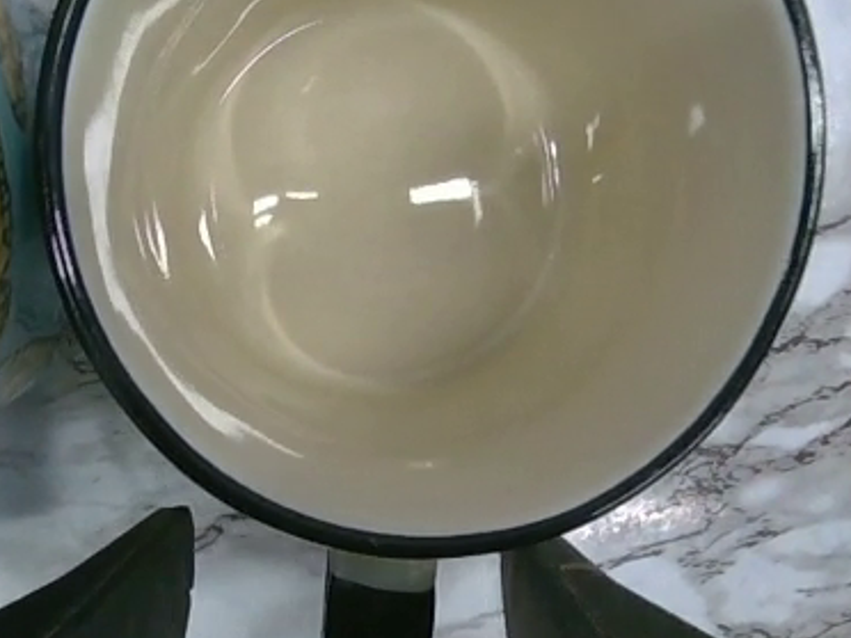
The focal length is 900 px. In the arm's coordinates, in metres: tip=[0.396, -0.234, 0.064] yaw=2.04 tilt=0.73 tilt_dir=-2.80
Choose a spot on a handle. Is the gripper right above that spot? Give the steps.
Handle: at (380, 600)
Going straight down, the gripper lands at: (345, 535)
Error right in the image ≈ 0.003 m
Error up in the image ≈ 0.000 m
Image right, in the arm's axes = (cos(yaw), sin(yaw)) = (cos(2.04), sin(2.04)) = (-0.452, 0.892)
Image up, in the arm's axes = (-sin(yaw), cos(yaw)) = (-0.892, -0.452)
Move = error right × image right + error up × image up = 0.003 × (-0.452, 0.892) + 0.000 × (-0.892, -0.452) = (-0.001, 0.003) m
New position = tip + move = (0.396, -0.234) + (-0.001, 0.003) = (0.395, -0.231) m
Distance to move = √((-0.001)² + 0.003²) = 0.003 m
Lined up (within 0.02 m)? 0.003 < 0.02, so yes
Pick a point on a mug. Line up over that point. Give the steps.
Mug: at (431, 161)
Going straight down, the gripper lands at: (345, 535)
Error right in the image ≈ 0.021 m
Error up in the image ≈ 0.066 m
Image right, in the arm's axes = (cos(yaw), sin(yaw)) = (cos(2.04), sin(2.04)) = (-0.452, 0.892)
Image up, in the arm's axes = (-sin(yaw), cos(yaw)) = (-0.892, -0.452)
Move = error right × image right + error up × image up = 0.021 × (-0.452, 0.892) + 0.066 × (-0.892, -0.452) = (-0.068, -0.011) m
New position = tip + move = (0.396, -0.234) + (-0.068, -0.011) = (0.328, -0.245) m
Distance to move = √((-0.068)² + (-0.011)²) = 0.069 m
Lined up already (within 0.02 m)? 0.069 ≥ 0.02, so no
